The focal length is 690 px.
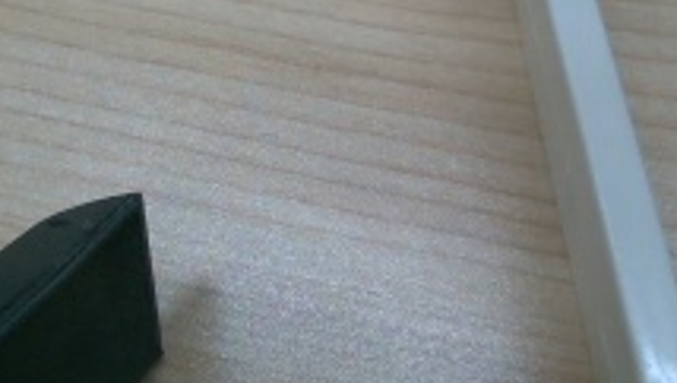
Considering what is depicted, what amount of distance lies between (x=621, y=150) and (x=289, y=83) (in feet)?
0.205

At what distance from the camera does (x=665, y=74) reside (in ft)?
0.375

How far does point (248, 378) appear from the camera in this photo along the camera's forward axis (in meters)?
0.101

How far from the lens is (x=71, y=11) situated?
13.3cm

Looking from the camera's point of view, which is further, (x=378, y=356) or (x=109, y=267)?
(x=378, y=356)

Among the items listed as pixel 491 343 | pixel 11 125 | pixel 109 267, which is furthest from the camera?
pixel 11 125

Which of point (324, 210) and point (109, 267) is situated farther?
point (324, 210)

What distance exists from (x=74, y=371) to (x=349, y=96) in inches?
2.52

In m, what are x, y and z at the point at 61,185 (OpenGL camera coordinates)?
(-0.045, 0.001, -0.118)

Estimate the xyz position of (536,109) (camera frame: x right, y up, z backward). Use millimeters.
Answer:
(34, 14, -114)

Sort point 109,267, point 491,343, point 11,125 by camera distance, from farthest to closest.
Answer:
point 11,125, point 491,343, point 109,267

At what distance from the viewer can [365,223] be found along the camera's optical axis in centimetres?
10.9

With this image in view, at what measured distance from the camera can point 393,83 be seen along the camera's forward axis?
0.391ft

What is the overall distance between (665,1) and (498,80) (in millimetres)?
37

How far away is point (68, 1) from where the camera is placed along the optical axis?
0.134 metres

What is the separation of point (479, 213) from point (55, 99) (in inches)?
2.98

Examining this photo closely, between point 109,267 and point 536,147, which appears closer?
point 109,267

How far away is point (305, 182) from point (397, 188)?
0.015 m

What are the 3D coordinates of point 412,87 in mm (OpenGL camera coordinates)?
(13, 18, -118)

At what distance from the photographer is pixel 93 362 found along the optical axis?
0.076m

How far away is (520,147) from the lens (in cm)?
11.1

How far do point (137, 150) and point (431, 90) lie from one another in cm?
5.0

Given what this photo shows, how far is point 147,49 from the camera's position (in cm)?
12.8
